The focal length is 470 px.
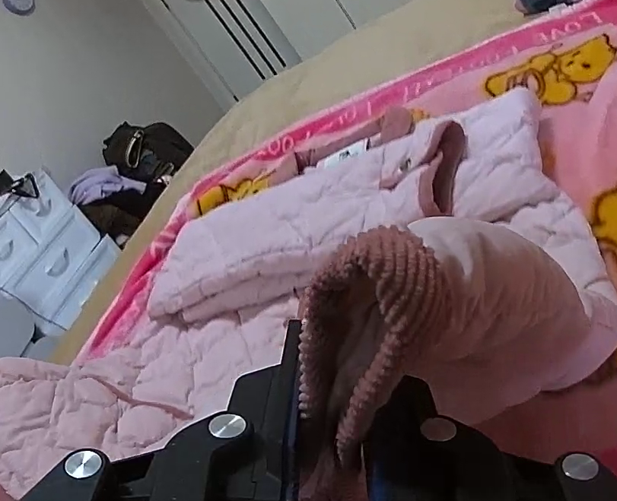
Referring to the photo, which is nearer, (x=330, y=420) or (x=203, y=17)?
(x=330, y=420)

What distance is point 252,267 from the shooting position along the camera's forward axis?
48.2 centimetres

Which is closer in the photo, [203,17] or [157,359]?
[157,359]

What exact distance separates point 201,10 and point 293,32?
3.526ft

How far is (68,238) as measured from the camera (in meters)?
1.77

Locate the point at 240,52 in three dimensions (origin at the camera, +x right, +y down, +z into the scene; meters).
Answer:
(-0.551, -1.559, 3.445)

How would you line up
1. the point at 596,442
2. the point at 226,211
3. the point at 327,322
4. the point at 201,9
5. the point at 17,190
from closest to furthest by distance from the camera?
the point at 327,322 < the point at 596,442 < the point at 226,211 < the point at 17,190 < the point at 201,9

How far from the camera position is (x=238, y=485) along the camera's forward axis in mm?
71

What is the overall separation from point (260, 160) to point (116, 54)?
2561mm

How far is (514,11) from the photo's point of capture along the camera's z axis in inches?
34.03

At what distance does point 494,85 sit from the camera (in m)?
0.61

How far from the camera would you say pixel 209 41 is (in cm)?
341.5

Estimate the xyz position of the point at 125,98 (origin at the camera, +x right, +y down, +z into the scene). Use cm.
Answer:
(-122.6, -99.1, 282.1)

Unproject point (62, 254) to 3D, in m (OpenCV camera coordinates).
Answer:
(-1.011, 0.029, 1.727)

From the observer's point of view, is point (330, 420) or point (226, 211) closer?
point (330, 420)

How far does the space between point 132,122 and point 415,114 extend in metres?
2.57

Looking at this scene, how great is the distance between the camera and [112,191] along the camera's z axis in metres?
1.99

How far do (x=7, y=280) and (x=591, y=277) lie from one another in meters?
1.80

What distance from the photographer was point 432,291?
81 millimetres

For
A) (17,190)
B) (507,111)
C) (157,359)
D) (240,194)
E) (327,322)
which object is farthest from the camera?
(17,190)

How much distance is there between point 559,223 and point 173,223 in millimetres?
746

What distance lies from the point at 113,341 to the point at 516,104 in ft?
2.27

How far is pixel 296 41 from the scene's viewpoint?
8.922 feet
